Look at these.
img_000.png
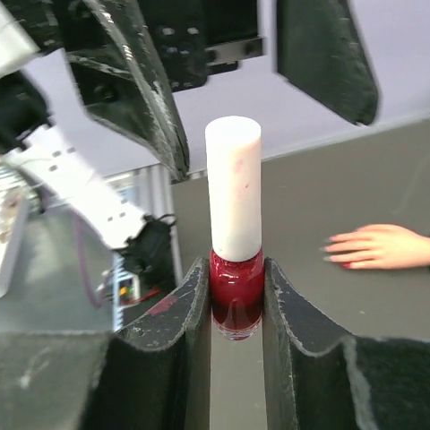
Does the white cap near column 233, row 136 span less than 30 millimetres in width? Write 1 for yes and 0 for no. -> 1
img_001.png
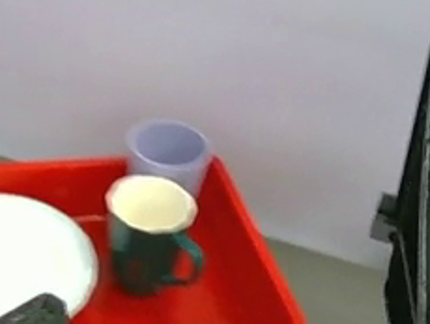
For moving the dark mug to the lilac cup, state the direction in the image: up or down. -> up
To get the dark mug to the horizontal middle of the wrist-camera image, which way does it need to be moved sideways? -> right
